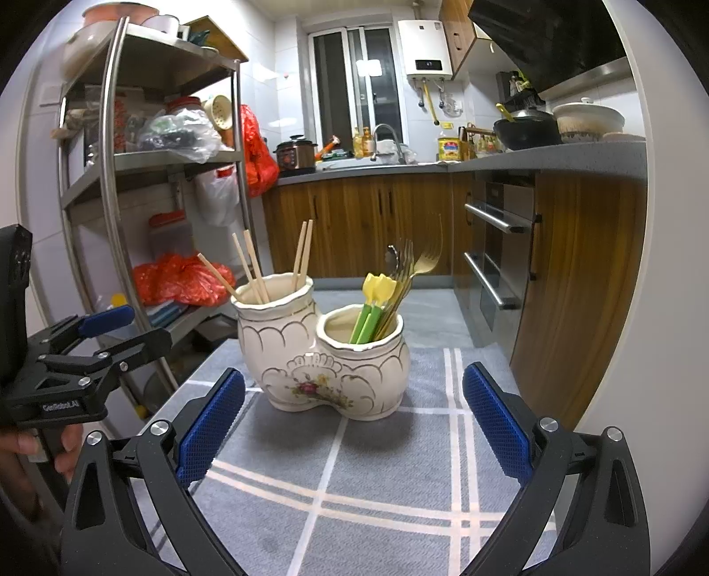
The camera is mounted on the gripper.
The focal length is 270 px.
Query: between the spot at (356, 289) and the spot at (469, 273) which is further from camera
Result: The spot at (356, 289).
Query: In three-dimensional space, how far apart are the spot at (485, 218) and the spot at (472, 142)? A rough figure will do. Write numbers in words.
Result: One thousand two hundred forty-three millimetres.
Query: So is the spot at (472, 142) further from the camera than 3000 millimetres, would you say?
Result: No.
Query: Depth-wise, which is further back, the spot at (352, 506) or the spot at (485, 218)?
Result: The spot at (485, 218).
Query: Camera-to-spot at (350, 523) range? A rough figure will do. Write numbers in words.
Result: One hundred fifty-four millimetres.
